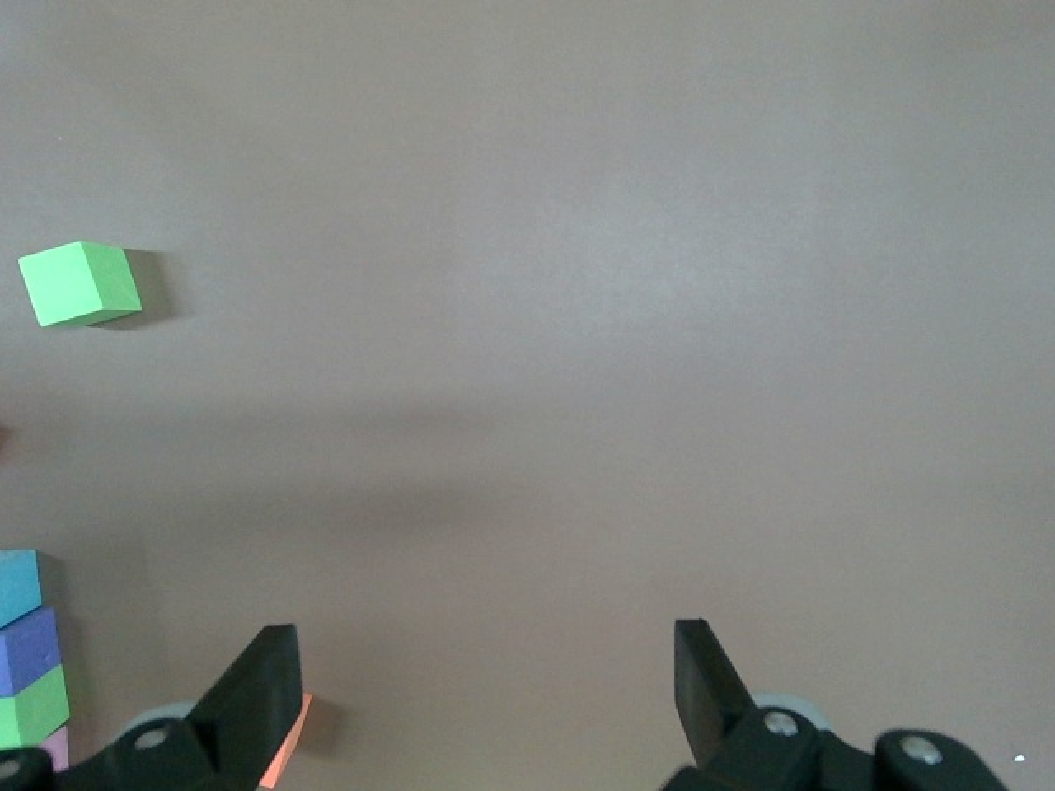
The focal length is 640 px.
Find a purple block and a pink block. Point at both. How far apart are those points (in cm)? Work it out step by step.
Purple block: pixel (30, 638), depth ~ 61.1 cm
Pink block: pixel (56, 737), depth ~ 64.6 cm
Gap in the image plane ~ 11.4 cm
Depth gap = 64.6 - 61.1 = 3.5 cm
Distance = sqrt(gap in the image plane**2 + depth gap**2) = sqrt(11.4**2 + 3.5**2) = 11.9 cm
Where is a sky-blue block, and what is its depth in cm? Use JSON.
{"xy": [20, 580], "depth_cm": 61.7}
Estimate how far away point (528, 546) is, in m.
0.632
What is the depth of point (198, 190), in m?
0.596
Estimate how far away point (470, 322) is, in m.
0.607
